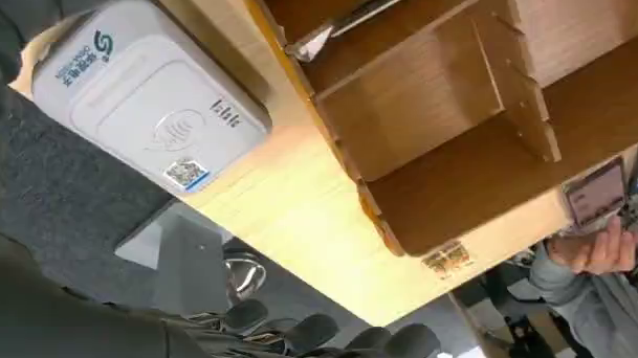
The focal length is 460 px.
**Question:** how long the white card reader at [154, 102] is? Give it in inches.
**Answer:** Looks like 4.8 inches.

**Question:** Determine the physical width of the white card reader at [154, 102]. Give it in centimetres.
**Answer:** Probably around 8.4 centimetres.

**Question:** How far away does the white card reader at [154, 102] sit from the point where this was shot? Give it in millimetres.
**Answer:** The depth is 262 millimetres.

